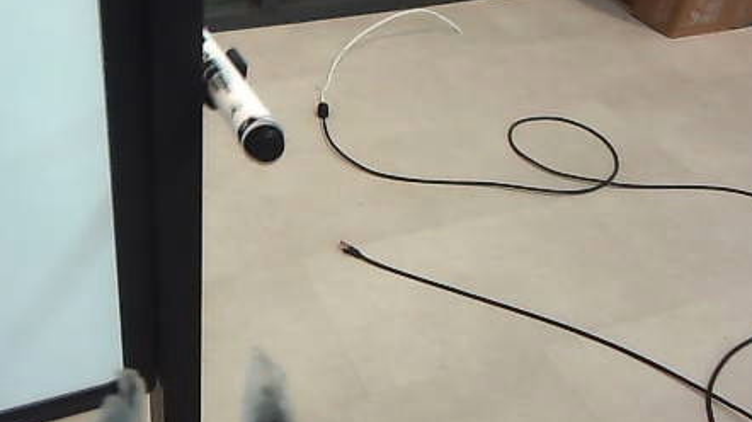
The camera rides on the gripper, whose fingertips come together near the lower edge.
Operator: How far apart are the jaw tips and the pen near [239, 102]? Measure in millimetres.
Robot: Roughly 191 mm
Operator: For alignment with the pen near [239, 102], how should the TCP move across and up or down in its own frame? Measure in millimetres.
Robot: Left by 6 mm / down by 67 mm
